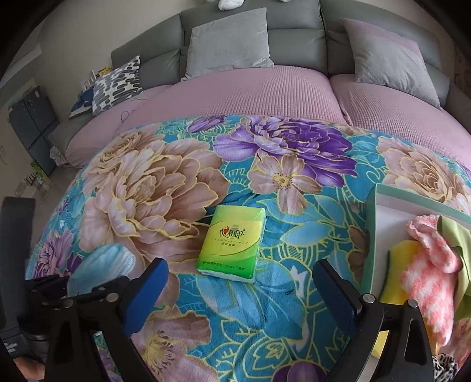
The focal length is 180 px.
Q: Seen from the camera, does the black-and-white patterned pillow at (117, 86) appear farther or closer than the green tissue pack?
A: farther
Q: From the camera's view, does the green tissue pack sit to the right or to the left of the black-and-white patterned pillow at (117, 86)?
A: right
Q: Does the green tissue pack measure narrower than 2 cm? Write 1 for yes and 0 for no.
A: 0
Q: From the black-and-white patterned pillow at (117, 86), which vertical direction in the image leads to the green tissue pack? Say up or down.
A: down
